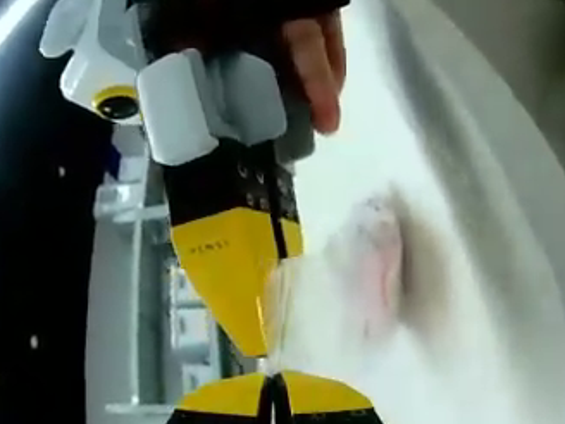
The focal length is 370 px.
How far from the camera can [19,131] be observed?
2613mm

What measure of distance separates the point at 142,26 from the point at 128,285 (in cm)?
331.1

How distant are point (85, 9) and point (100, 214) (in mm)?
3195

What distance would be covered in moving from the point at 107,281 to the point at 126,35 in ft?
11.234

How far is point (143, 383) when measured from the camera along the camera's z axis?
2.157m

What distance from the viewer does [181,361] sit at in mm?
2356

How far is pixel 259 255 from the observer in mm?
114

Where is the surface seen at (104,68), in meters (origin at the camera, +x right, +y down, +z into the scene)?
(-0.078, -0.064, 0.138)

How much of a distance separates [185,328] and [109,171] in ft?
7.755

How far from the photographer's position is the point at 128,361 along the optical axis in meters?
2.676

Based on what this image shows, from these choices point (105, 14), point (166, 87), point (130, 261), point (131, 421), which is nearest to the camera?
point (166, 87)

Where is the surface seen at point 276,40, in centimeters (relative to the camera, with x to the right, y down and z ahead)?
(-0.2, -7.3, 14.4)

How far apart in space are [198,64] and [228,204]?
1.82 inches

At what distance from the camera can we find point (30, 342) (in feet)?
7.389

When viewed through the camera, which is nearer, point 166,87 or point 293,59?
point 166,87

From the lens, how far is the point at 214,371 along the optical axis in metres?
2.225

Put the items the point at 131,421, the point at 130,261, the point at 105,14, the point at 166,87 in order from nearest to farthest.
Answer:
1. the point at 166,87
2. the point at 105,14
3. the point at 131,421
4. the point at 130,261

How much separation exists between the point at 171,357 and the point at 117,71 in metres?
2.799

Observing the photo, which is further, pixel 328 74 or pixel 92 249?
pixel 92 249

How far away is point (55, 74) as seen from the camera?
3.179 m

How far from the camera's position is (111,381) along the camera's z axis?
8.480ft

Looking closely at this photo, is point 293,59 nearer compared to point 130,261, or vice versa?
point 293,59

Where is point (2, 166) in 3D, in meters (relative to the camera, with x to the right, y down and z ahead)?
(-2.327, -0.390, 2.361)
